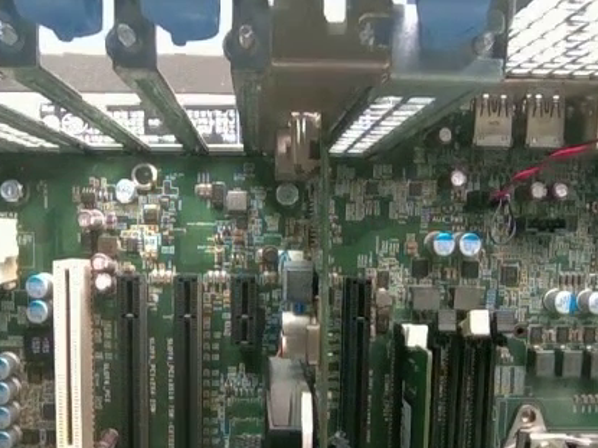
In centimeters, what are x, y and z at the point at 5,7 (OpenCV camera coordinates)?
(-4.8, -3.6, 9.4)

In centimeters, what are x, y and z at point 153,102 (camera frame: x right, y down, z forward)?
(-3.3, -2.7, 12.8)

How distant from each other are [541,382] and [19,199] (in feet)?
0.673

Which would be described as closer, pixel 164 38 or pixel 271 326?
pixel 164 38

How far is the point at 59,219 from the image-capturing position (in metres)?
0.202

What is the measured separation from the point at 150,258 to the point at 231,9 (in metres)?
0.126

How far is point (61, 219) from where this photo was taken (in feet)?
0.664

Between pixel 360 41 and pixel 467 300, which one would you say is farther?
pixel 467 300

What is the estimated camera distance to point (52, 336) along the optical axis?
199 millimetres

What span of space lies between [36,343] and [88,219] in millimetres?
51

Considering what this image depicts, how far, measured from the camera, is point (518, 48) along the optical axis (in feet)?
0.503

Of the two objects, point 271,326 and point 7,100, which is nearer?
point 7,100

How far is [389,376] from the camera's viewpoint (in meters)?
0.210

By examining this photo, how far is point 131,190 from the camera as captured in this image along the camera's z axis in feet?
0.668

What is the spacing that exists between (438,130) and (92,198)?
125 millimetres

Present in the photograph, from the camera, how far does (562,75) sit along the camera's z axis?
0.585ft

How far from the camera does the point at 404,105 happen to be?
123 millimetres

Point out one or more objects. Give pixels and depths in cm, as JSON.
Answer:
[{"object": "green motherboard", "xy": [239, 359], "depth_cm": 20.7}, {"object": "memory sticks", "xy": [418, 417], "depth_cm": 18.8}]
